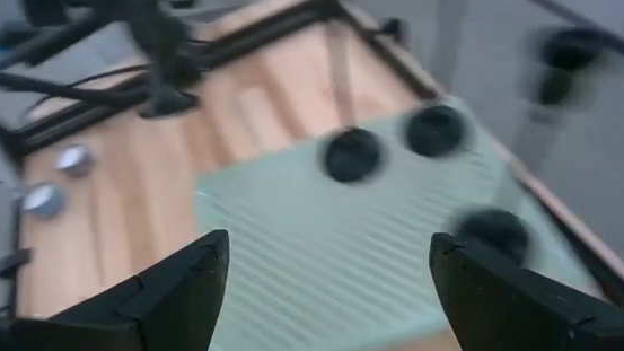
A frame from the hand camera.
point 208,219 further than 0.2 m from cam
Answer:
yes
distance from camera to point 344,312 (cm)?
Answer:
approximately 30.9 cm
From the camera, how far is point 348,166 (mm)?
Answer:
approximately 374 mm
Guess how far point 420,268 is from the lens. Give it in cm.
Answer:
approximately 32.0 cm
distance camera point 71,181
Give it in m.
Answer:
approximately 0.652 m
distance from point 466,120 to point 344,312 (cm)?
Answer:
approximately 23.2 cm
